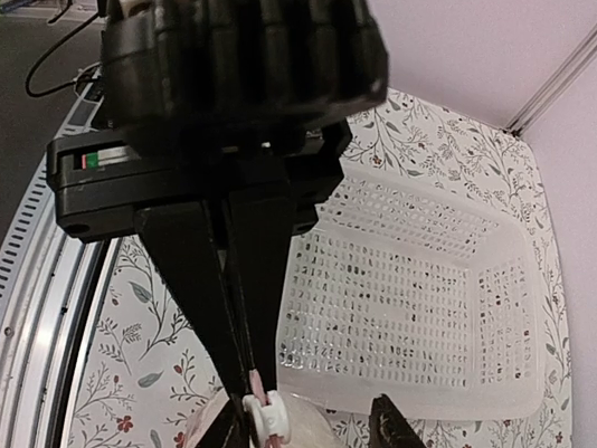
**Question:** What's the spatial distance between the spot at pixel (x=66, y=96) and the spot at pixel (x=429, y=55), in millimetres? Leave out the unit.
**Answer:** 655

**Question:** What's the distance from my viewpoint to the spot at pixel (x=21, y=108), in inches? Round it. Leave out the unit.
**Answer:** 18

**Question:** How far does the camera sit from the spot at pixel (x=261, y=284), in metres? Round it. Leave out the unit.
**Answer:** 0.11

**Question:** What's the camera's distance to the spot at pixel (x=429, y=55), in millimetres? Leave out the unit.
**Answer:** 664

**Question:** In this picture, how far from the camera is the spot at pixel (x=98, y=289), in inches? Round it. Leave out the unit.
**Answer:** 15

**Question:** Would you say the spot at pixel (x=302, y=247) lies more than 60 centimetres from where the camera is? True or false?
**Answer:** False

